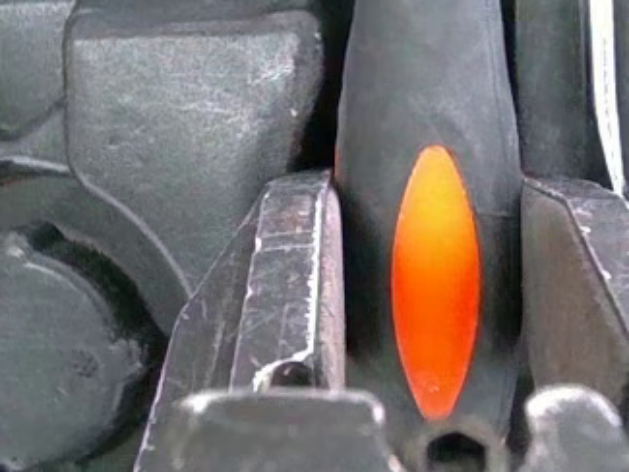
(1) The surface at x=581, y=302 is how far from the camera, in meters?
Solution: Around 0.070 meters.
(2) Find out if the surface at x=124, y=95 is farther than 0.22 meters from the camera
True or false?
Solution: False
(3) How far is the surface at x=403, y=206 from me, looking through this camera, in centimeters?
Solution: I'd say 8.9 centimeters.
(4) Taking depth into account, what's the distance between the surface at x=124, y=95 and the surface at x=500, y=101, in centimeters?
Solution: Straight line: 4.8 centimeters.
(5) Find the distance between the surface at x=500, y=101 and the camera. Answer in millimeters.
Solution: Around 87 millimeters.
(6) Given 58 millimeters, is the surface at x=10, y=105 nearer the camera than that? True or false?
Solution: False
